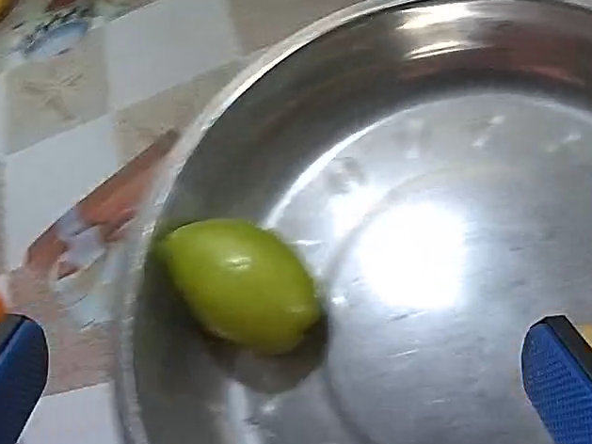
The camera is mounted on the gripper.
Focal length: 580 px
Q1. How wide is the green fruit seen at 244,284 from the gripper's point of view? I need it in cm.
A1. Maybe 3.8 cm.

